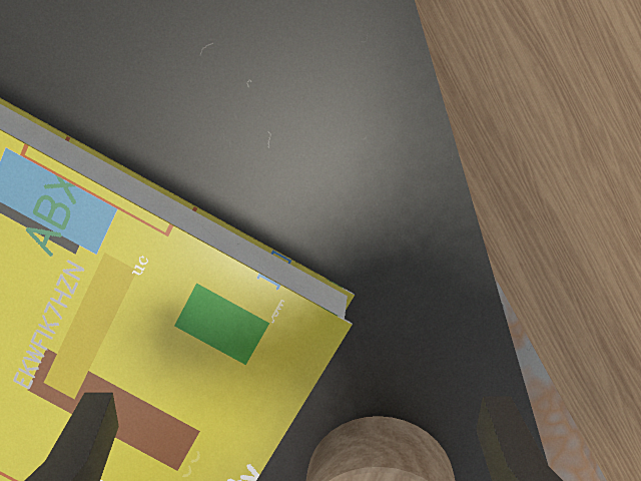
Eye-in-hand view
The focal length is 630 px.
What offset, measured in the gripper's frame, separates the fingertips from the spot at [359, 259]? Measure in cm. Number only. Use signs: + is right and down and forward.
=> (1.9, 0.0, 6.9)
For the tool to point directly at the spot at [393, 419], does it move up or down in the camera picture?
=> down
Is the book at [72, 302] leftward or rightward of the gripper?
=> left
